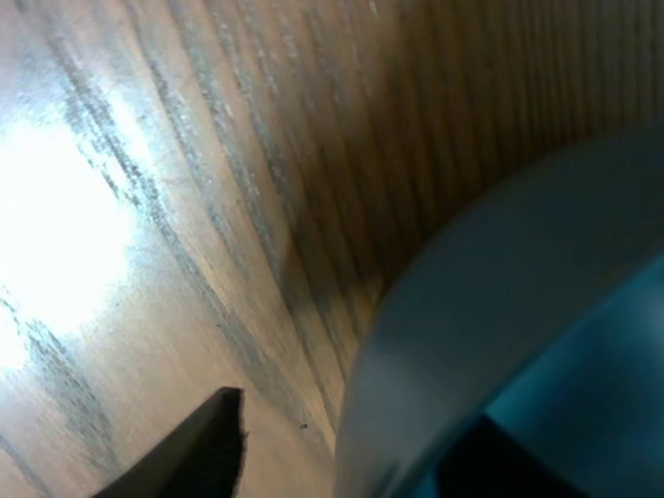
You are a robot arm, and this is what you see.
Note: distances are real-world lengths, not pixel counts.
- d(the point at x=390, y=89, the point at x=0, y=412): 12.8 centimetres
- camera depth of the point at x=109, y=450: 12.6 centimetres
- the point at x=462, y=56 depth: 9.8 centimetres
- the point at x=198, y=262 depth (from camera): 10.7 centimetres
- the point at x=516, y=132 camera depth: 10.7 centimetres
